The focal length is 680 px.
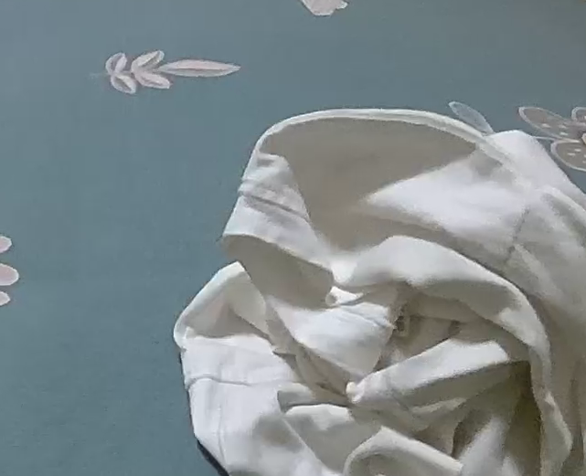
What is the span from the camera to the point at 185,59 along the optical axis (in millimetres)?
632

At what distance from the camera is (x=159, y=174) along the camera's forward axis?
478mm

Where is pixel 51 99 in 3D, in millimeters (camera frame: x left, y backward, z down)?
(199, -550, -123)

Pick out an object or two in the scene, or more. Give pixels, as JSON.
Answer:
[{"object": "crumpled white garment", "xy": [428, 337]}]

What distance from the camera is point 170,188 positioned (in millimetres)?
467

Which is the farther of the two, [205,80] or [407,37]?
[407,37]

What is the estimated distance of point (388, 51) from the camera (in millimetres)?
719

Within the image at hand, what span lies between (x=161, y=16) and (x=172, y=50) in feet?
0.31

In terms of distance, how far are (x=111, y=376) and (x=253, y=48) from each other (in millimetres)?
429

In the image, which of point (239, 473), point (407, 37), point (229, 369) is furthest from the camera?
point (407, 37)

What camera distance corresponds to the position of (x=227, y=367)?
1.049 feet

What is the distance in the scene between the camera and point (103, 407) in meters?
0.32

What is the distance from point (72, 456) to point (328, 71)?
46.2cm

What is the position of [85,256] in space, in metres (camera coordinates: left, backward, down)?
(0.124, -0.401, 0.009)

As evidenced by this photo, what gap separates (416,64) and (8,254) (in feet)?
1.55

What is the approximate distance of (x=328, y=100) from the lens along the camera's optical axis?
0.60 m

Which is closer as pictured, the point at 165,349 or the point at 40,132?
the point at 165,349

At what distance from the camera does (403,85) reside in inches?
25.82
